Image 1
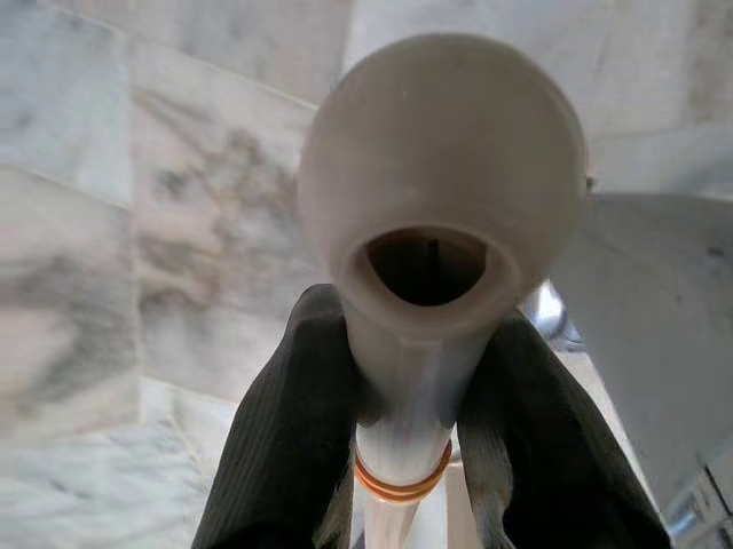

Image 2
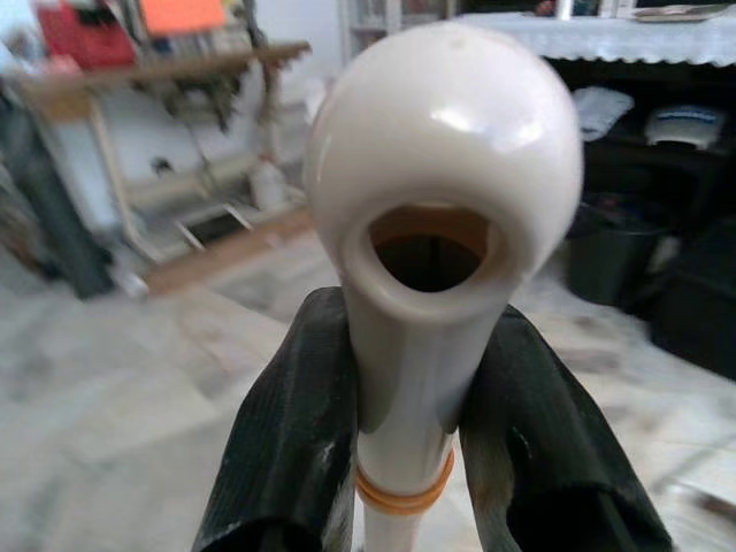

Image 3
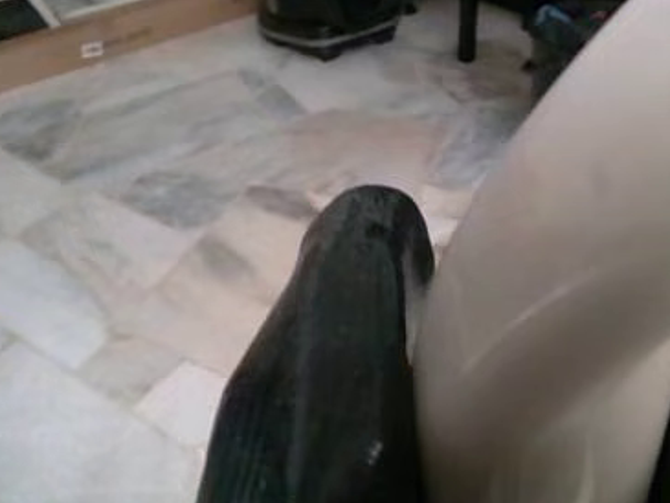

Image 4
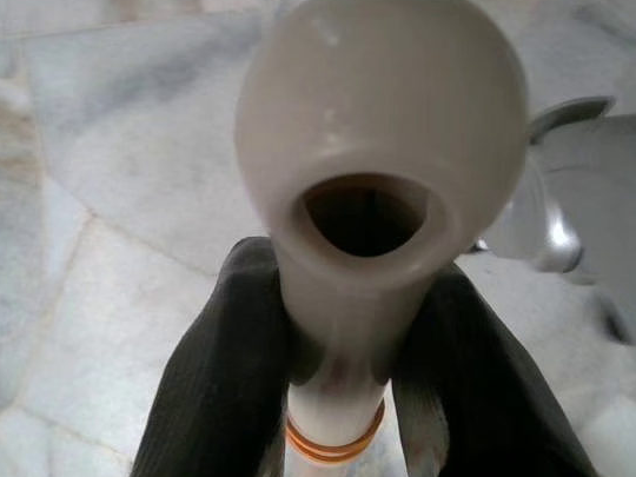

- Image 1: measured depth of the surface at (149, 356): 73 centimeters.
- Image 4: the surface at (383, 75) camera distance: 7 centimeters.
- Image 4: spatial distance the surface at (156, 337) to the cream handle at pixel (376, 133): 66 centimeters.
